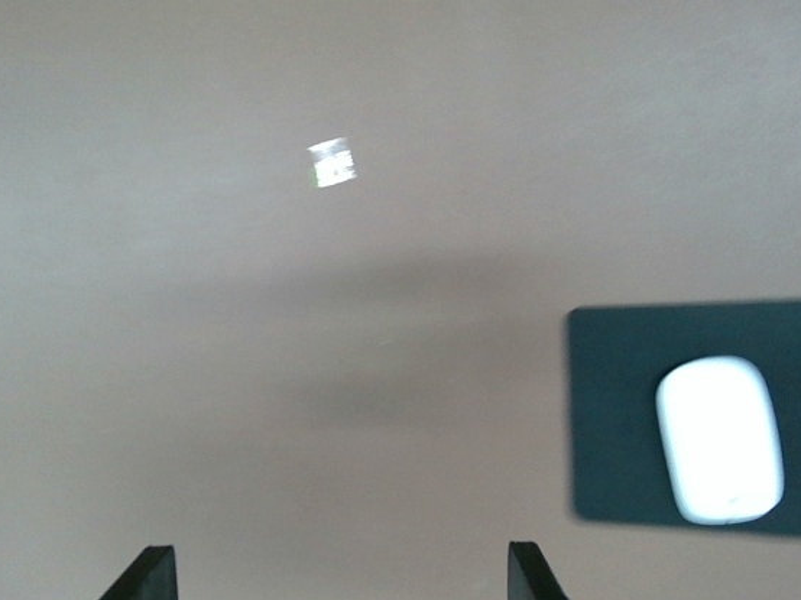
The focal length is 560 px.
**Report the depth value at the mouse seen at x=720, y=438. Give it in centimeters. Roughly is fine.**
The mouse seen at x=720, y=438 sits about 34 centimeters away.

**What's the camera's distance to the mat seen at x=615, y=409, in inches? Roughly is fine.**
Looks like 15 inches.

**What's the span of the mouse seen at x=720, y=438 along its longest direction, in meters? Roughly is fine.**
About 0.11 meters.

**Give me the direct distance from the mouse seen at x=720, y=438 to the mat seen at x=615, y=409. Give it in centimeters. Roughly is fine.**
Somewhere around 6 centimeters.

